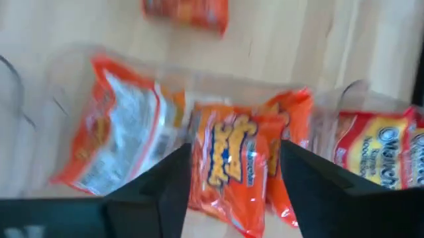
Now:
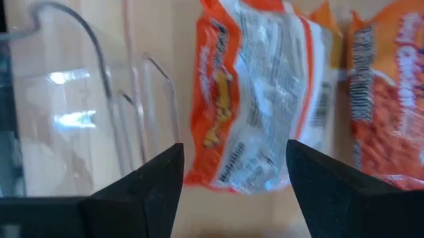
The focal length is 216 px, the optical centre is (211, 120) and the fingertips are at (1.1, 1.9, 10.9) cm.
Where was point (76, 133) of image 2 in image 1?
out of view
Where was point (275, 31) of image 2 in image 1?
[136, 101]
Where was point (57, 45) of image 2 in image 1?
out of view
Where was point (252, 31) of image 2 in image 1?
[121, 97]
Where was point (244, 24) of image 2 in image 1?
[119, 94]
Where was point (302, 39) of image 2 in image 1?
[153, 108]
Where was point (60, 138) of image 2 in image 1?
out of view
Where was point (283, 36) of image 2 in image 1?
[141, 105]
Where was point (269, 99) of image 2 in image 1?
[124, 139]
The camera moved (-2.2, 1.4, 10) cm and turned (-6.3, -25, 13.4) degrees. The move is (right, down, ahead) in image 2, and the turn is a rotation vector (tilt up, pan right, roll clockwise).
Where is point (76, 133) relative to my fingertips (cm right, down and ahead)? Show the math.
In image 1: out of view, so can't triangulate
Depth ≈ 21.2 cm
Right of the camera ≈ -13.4 cm
Down from the camera ≈ 1.3 cm
Offset = (right, down, depth) - fingertips = (-13.4, 1.3, 21.2) - (1.1, 1.9, 10.9) = (-14.5, -0.6, 10.3) cm
Between the fingers? no
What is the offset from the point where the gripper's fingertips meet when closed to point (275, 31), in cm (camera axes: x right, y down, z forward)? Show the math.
In image 1: (136, 101)
Lens distortion: small
Without the rotation = (136, 101) rotated by (6.3, 25, -13.4) degrees = (227, 85)
Shift in y = 85 - 31 = 54 px
Pixels from centre = 85 - 120 = -35 px
Depth = (focal length × move down - pixels from centre × move ahead) / shift = (216 × 1.4 - (-35) × 10) / 54 = (302.4 - (-350)) / 54 = 652.4 / 54 = 12.1 cm
Right of the camera = (x - centre x) × depth / focal length = (275 - 211) × 12.1 / 216 = 3.6 cm
Down from the camera = (y - centre y) × depth / focal length = (31 - 120) × 12.1 / 216 = -5.0 cm
Offset = (right, down, depth) - fingertips = (3.6, -5.0, 12.1) - (1.1, 1.9, 10.9) = (2.5, -6.9, 1.2) cm
Between the fingers? no
